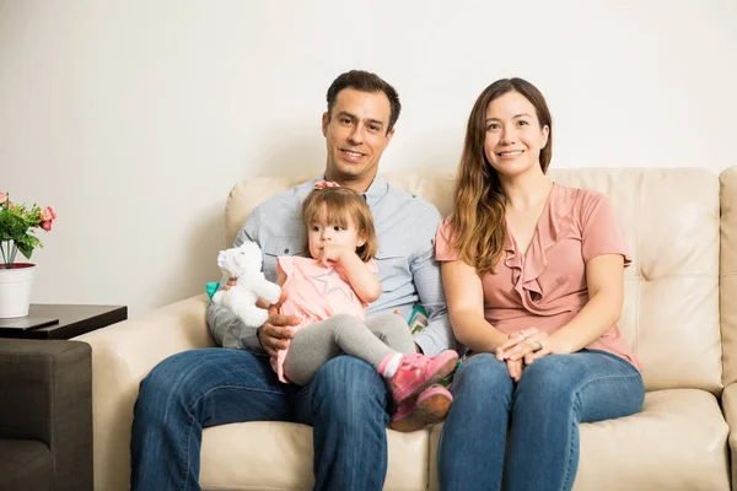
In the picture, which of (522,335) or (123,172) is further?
(123,172)

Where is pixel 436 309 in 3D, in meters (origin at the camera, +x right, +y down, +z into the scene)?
(0.18, 0.17, 2.05)

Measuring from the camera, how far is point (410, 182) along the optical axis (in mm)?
2316

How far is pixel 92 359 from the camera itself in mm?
1738

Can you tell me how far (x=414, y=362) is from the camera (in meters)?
1.61

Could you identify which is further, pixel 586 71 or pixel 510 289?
pixel 586 71

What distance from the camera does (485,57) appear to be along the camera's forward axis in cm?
248

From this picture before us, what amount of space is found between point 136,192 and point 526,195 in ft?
4.73

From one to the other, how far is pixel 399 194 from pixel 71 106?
1346 mm

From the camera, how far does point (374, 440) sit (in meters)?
1.55

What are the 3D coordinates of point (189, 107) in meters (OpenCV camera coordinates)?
(-0.62, -0.48, 2.70)

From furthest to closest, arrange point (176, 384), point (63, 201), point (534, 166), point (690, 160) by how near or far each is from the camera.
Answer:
point (63, 201) → point (690, 160) → point (534, 166) → point (176, 384)

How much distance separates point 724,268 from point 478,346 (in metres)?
0.74

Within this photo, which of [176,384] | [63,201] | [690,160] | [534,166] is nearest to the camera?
[176,384]

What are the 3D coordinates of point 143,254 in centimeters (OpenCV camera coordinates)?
(-80, 3, 279)

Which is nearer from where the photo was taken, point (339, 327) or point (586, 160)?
point (339, 327)

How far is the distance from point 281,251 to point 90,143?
108 cm

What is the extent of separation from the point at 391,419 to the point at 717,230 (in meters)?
1.05

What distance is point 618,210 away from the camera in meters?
2.10

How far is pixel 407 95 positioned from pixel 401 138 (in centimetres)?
14

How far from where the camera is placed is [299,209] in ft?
7.17

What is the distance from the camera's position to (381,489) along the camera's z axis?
5.09 feet

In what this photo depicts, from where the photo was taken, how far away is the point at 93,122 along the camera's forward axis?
279cm
